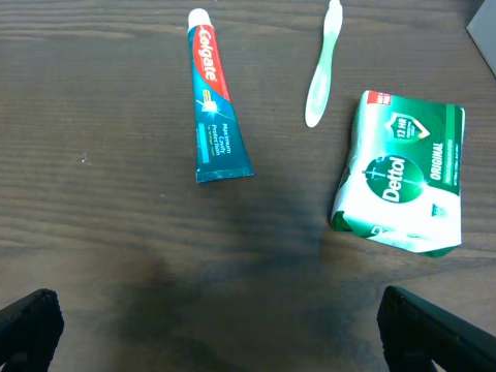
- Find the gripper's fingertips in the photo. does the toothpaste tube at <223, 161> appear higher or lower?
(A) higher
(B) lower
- (A)
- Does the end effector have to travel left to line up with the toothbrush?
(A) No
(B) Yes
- (A)
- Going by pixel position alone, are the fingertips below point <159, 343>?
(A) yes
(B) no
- (B)
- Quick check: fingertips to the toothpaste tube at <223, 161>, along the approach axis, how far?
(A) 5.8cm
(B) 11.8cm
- (B)
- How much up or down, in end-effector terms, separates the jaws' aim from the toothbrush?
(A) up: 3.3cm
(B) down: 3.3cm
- (A)
